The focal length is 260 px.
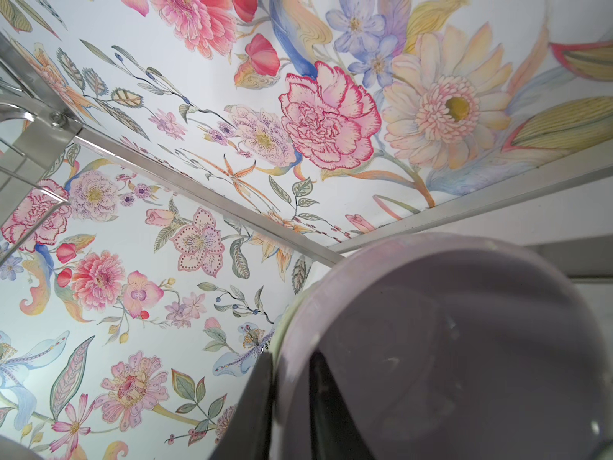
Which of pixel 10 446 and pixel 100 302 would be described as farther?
pixel 100 302

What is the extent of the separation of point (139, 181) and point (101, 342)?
0.38m

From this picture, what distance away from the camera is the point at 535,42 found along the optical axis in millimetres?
169

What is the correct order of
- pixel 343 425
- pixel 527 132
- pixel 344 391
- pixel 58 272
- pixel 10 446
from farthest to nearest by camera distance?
pixel 58 272 → pixel 527 132 → pixel 10 446 → pixel 344 391 → pixel 343 425

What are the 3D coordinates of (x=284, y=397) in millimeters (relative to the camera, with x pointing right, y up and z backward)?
(-7, -45, -76)

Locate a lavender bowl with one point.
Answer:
(447, 339)

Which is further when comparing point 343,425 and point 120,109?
point 120,109

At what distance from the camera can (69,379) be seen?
559 mm

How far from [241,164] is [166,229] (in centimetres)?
32.6

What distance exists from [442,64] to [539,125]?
0.09 meters

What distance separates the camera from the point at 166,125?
47.2 centimetres

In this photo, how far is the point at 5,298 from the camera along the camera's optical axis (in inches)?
21.43

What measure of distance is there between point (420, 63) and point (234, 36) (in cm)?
18.1

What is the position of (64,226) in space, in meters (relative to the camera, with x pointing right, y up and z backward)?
(-0.604, 0.008, -0.598)

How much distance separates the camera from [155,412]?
0.60m

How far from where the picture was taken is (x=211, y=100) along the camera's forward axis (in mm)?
354

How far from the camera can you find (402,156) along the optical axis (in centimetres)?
30.2

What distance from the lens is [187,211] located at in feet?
2.26
